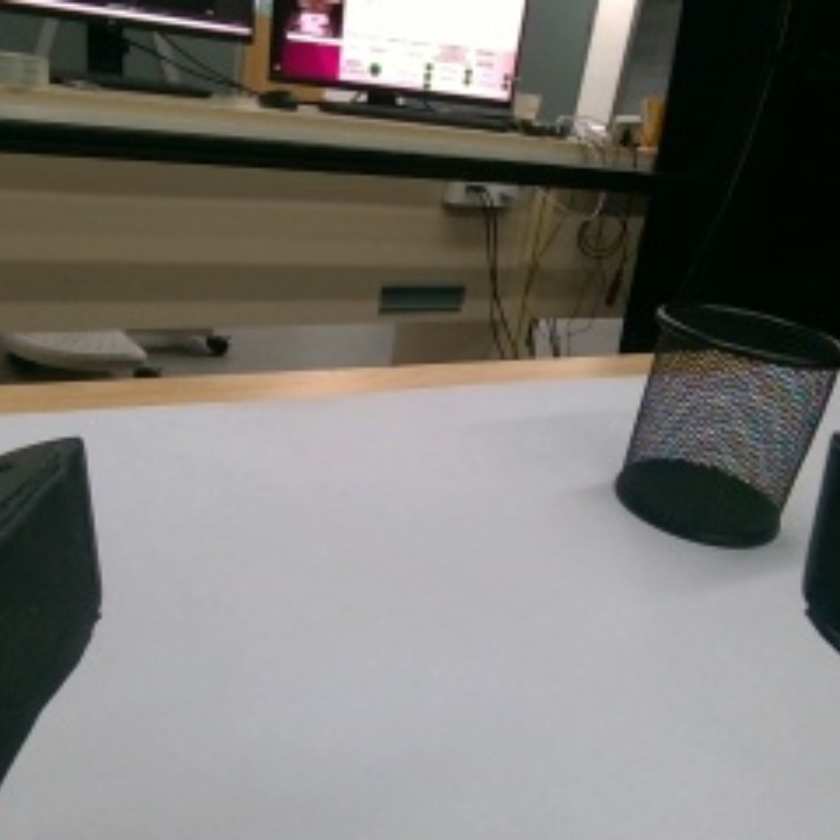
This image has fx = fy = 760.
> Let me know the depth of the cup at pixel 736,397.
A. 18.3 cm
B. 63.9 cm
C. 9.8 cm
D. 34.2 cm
D
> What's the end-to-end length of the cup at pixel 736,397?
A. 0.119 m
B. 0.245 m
A
